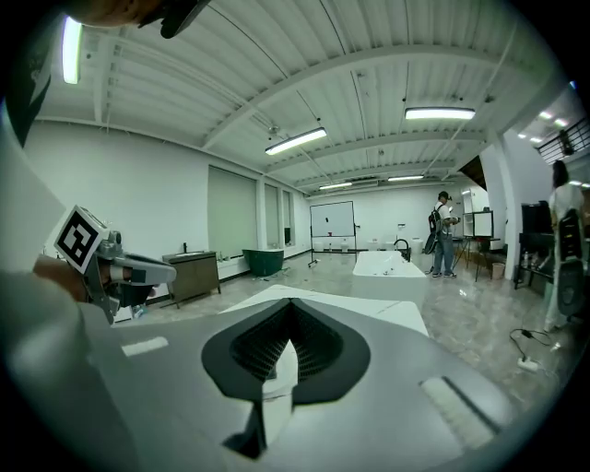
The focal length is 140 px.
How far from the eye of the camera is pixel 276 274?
10.793ft

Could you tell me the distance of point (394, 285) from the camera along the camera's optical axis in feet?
3.861

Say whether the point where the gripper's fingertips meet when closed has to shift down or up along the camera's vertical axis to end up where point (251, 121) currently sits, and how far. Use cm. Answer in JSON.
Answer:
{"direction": "up", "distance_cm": 194.0}

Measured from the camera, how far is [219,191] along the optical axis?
2.932m

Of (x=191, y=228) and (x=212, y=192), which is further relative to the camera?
(x=212, y=192)

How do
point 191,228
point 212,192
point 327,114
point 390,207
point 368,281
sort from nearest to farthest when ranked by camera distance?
point 368,281, point 327,114, point 191,228, point 212,192, point 390,207

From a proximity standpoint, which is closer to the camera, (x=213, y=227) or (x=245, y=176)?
(x=213, y=227)

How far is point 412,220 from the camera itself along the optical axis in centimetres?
394.5

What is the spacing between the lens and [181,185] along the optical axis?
205.0 cm

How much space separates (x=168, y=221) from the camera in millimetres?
1880

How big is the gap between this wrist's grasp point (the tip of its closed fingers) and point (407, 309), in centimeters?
57.5

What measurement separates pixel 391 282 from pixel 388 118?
105.18 inches

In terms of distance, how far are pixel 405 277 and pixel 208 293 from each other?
2.834 metres

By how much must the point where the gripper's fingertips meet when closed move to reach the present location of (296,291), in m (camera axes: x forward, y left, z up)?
(0.586, -0.028, -0.258)

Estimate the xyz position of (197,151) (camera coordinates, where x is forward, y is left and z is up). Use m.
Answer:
(2.270, 1.921, 1.642)

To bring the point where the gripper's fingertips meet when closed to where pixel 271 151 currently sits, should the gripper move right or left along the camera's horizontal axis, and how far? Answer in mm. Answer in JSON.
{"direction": "left", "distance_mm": 395}

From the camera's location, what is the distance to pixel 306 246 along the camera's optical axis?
5.577 metres

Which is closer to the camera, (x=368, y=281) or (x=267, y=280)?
(x=368, y=281)

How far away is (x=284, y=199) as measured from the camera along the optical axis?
5058 mm

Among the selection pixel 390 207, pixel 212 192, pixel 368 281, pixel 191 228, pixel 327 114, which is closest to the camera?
pixel 368 281

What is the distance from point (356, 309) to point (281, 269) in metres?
3.274

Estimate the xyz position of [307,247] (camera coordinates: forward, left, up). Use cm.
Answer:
(559.6, -61.0, -61.6)

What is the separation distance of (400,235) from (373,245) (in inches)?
40.46

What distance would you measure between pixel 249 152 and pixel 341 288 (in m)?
3.539

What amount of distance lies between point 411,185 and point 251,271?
5.782 meters

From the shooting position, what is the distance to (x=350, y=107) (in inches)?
65.19

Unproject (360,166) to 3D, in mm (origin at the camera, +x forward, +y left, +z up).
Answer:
(3865, -2146, 2071)
